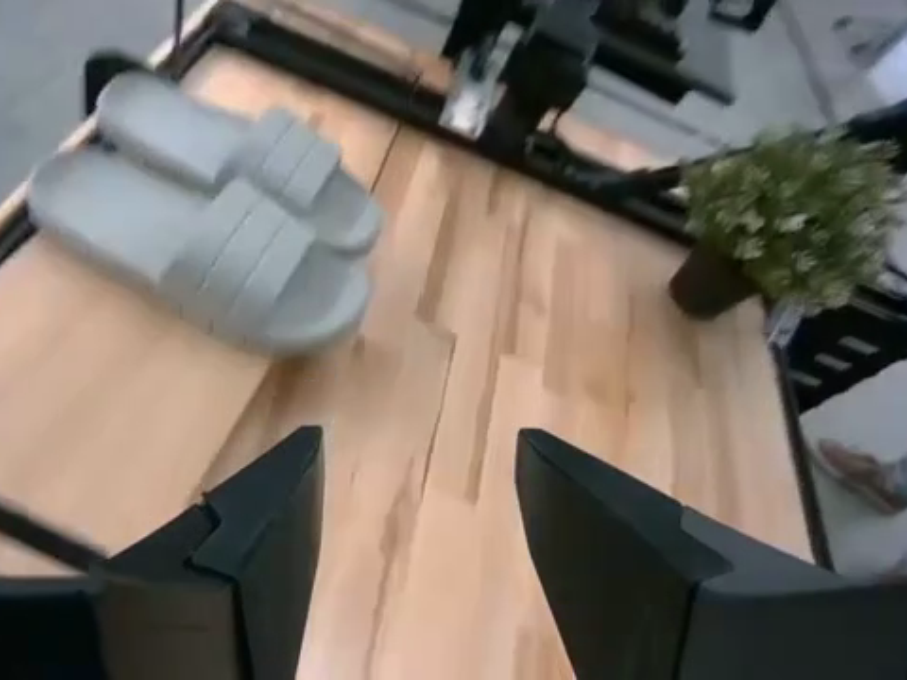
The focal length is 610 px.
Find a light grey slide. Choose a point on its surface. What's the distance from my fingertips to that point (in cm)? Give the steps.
Where the fingertips would meet: at (423, 452), depth ≈ 11.0 cm
Light grey slide: at (186, 138), depth ≈ 50.1 cm
Forward = object depth - fingertip depth = 50.1 - 11.0 = 39.1 cm
Right of the fingertips ≈ -15.8 cm
Down from the fingertips ≈ -18.9 cm
Straight-line distance = √(forward² + right² + down²) = √(39.1² + (-15.8)² + (-18.9)²) = 46.2 cm
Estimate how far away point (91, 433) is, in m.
0.379
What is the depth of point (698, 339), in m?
0.669
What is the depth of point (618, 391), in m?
0.590
